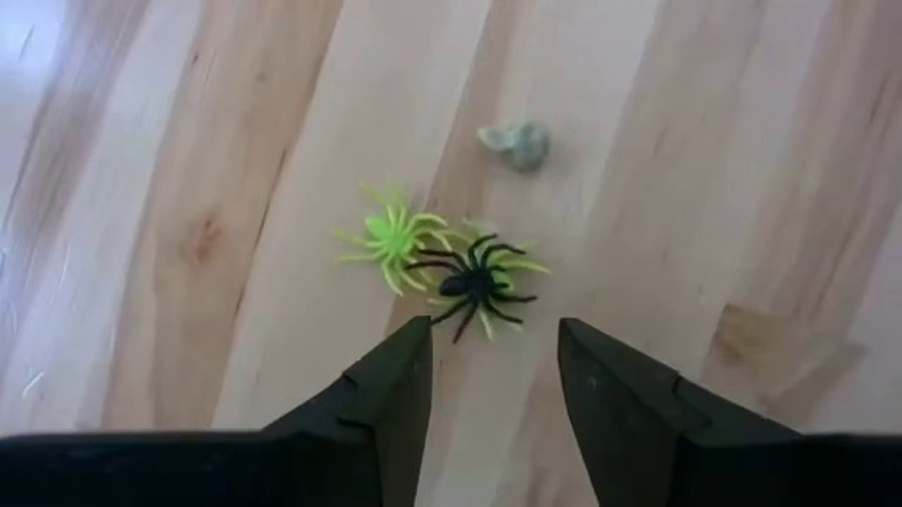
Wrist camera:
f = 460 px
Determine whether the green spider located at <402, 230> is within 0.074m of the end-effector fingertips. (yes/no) Yes
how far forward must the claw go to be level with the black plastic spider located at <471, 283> Around 2.2cm forward.
